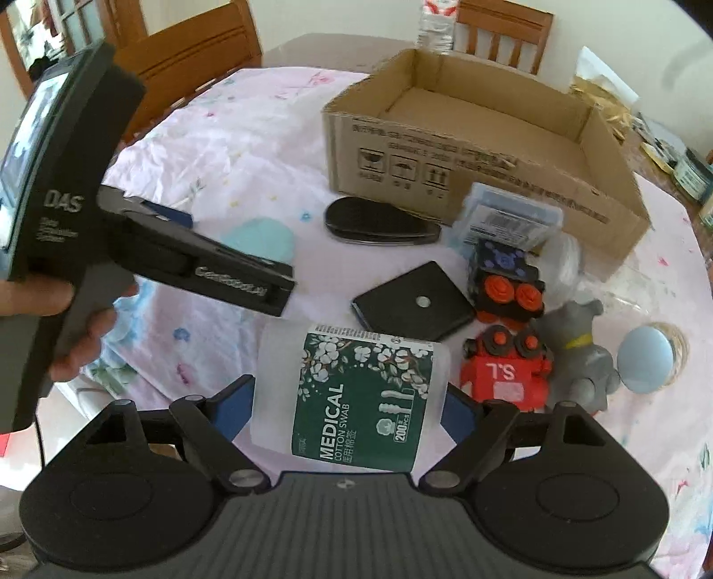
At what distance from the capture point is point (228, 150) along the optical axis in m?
0.304

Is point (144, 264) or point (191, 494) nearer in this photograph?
point (191, 494)

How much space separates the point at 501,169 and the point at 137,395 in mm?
277

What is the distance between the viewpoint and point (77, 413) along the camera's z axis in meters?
0.179

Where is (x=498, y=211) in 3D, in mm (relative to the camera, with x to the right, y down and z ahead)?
(84, -52, 163)

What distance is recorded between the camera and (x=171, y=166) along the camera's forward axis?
296 mm

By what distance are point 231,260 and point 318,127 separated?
0.860ft

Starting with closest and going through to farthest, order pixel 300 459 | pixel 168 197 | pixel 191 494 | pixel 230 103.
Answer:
pixel 191 494 < pixel 300 459 < pixel 168 197 < pixel 230 103

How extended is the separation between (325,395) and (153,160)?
0.347 meters

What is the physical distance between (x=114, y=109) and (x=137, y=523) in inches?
4.65

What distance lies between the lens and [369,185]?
24.4 centimetres

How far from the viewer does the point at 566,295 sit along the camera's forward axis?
0.178m

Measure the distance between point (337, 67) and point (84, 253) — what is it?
20.06 inches

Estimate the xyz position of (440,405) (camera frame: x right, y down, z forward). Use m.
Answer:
(0.036, 0.037, 0.116)

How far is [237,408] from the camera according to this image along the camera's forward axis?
109 millimetres

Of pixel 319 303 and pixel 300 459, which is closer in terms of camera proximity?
pixel 300 459

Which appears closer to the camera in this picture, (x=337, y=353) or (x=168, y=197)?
(x=337, y=353)

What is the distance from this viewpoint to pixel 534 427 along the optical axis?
0.077 metres

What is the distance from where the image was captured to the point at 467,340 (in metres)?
0.181

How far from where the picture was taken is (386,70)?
0.274 meters

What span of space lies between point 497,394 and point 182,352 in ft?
0.625

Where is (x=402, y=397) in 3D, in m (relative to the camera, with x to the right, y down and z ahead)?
(0.021, 0.033, 0.117)

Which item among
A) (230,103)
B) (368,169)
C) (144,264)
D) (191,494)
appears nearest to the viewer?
(191,494)
